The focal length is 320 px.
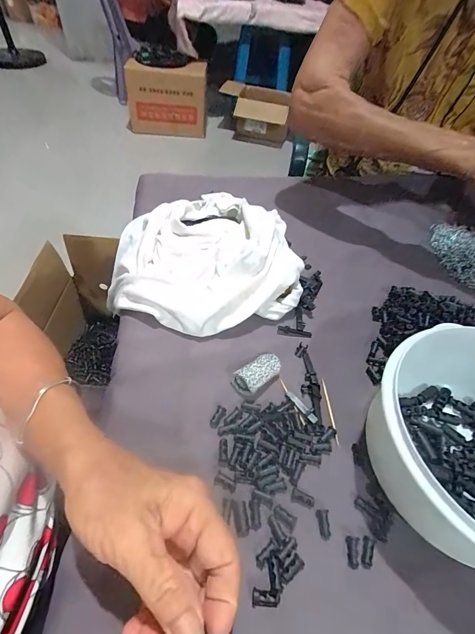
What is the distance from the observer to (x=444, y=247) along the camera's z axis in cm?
42.8

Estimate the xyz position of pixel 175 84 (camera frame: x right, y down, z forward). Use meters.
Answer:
(-0.302, -1.133, 1.569)

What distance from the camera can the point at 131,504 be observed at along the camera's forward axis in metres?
0.18

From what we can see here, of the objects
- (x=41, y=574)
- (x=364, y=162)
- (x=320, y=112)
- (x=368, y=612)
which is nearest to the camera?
(x=368, y=612)

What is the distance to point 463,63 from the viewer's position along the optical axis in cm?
43.2

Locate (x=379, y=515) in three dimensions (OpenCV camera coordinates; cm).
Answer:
(10.3, 14.4, 23.3)

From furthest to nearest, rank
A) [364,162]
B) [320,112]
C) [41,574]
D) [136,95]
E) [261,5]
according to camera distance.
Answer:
[136,95]
[261,5]
[364,162]
[320,112]
[41,574]

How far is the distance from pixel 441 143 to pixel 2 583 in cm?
52.8

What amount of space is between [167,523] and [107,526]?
3.2 cm

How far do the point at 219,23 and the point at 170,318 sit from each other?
2.02 m

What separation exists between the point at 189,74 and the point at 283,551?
6.230 ft

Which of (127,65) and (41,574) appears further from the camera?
(127,65)

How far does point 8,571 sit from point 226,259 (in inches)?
11.76

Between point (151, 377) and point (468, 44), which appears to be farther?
point (468, 44)

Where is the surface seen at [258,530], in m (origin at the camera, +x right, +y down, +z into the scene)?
(0.014, 0.148, 0.224)

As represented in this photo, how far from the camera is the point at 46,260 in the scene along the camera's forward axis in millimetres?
758

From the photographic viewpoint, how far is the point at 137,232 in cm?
40.2

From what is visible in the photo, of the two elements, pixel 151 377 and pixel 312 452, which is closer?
pixel 312 452

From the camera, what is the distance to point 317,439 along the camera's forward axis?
0.26 metres

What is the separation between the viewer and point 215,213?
0.43 m

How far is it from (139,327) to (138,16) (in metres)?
2.18

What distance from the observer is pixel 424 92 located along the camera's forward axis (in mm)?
465

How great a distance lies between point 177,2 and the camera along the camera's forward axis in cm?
156.0
